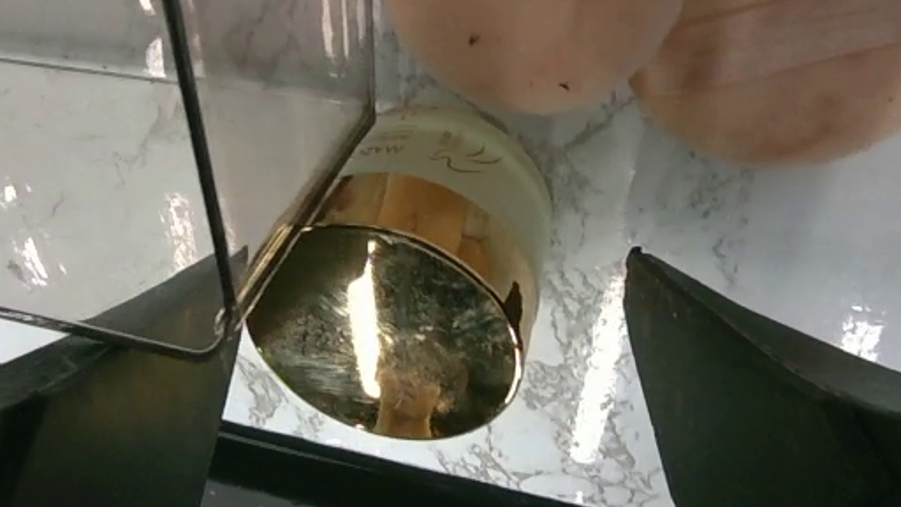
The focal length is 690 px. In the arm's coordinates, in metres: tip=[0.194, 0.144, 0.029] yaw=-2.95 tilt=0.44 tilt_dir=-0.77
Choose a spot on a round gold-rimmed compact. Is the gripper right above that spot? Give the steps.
Round gold-rimmed compact: pixel (396, 312)
Spot straight below the gripper: (433, 270)
Error right in the picture ≈ 0.000 m
Error up in the picture ≈ 0.009 m (measured parallel to the ground, though from here the point appears below the landing spot)
Picture right, in the arm's axes = (cos(yaw), sin(yaw)) = (cos(-2.95), sin(-2.95)) = (-0.982, -0.190)
Picture up, in the arm's axes = (-sin(yaw), cos(yaw)) = (0.190, -0.982)
Move = error right * picture right + error up * picture up = 0.000 * (-0.982, -0.190) + 0.009 * (0.190, -0.982) = (0.002, -0.009) m
Target = tip + move = (0.194, 0.144) + (0.002, -0.009) = (0.196, 0.135) m
Distance to move = sqrt(0.002^2 + (-0.009)^2) = 0.009 m
Lined up (within 0.02 m)? 0.009 < 0.02, so yes
